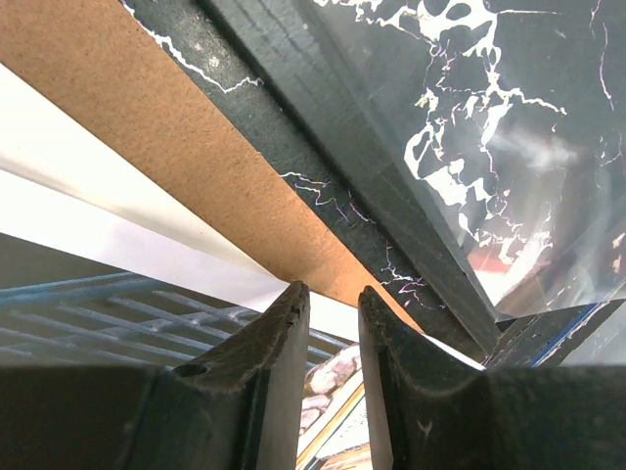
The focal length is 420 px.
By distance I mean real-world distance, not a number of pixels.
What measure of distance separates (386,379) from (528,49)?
0.143 meters

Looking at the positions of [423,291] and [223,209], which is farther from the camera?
[423,291]

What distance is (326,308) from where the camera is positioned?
0.177 m

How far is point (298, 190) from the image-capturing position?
14.3cm

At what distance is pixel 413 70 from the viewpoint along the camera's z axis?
13.7 centimetres

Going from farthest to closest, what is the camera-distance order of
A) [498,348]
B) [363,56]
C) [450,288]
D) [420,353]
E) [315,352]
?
1. [498,348]
2. [450,288]
3. [315,352]
4. [363,56]
5. [420,353]

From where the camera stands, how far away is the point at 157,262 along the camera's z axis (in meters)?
0.130

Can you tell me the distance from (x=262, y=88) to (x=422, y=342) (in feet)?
0.260

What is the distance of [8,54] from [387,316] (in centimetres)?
10.1

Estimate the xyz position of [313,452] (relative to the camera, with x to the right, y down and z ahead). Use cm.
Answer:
(0.1, 12.6, 24.2)

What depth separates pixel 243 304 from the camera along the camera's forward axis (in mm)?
156

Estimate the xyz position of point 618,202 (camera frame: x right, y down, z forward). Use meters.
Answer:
(0.199, -0.021, 0.261)

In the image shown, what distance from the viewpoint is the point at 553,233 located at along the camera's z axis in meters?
0.242

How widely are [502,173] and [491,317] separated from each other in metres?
0.110

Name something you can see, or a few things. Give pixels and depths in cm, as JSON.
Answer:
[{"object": "sheet", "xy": [30, 165], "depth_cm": 10.1}]

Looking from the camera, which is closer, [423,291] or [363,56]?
[363,56]

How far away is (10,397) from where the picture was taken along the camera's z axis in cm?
3.3

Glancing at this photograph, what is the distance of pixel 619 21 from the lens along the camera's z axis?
16.9cm
